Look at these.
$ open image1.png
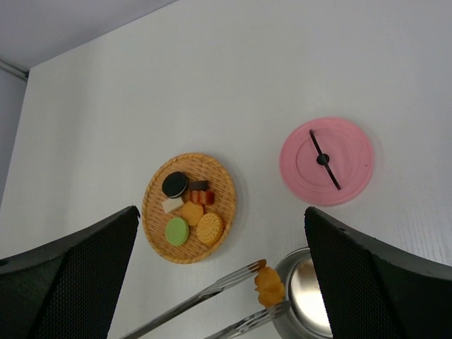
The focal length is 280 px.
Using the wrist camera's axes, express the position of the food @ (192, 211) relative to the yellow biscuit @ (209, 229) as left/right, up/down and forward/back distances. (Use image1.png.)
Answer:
left by 1.2 inches, up by 0.9 inches, forward by 1.4 inches
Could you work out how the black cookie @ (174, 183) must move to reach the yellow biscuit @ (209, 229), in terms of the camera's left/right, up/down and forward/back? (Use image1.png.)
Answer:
right by 2.3 inches, down by 2.6 inches, back by 1.8 inches
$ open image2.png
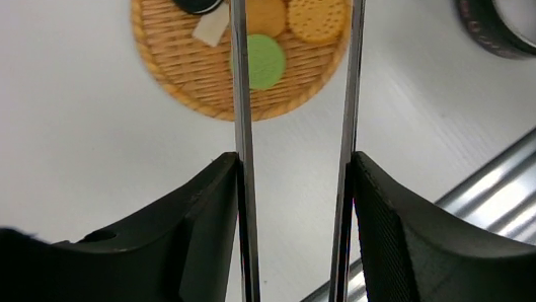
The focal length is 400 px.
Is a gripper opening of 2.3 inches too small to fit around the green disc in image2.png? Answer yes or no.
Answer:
no
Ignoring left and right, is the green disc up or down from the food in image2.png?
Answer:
down
